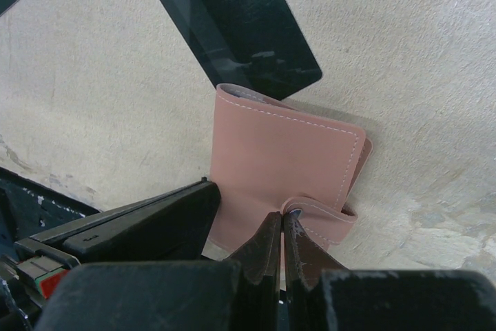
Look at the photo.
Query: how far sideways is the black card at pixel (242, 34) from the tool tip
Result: 1.9 centimetres to the left
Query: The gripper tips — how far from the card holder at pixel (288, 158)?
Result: 3.2 centimetres
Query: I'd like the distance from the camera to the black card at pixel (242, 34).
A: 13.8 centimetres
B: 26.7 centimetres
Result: A
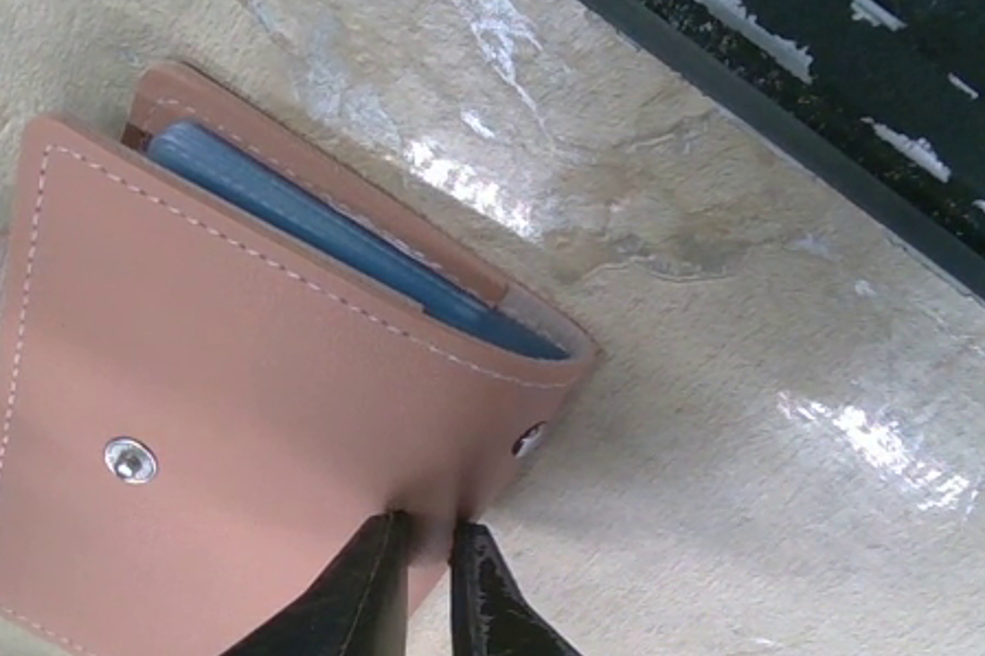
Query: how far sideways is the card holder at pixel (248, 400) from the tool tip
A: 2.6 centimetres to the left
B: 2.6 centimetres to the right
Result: A
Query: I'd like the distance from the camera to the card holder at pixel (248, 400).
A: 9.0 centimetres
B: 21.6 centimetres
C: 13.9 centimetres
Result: C
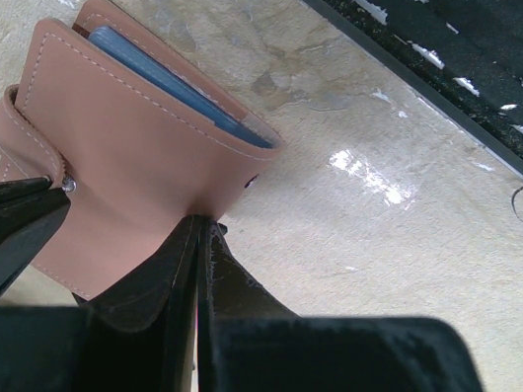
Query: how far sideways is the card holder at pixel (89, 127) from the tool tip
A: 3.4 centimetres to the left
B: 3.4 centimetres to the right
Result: A
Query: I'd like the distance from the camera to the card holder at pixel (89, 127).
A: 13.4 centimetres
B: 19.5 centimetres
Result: A
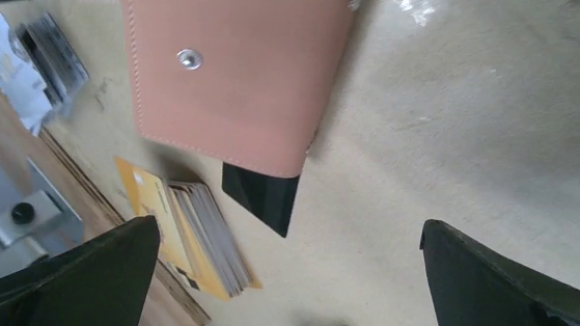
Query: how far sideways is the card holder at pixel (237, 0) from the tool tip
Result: 1.7 centimetres to the left
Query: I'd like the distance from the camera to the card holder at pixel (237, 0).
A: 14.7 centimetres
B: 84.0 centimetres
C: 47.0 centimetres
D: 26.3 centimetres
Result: A
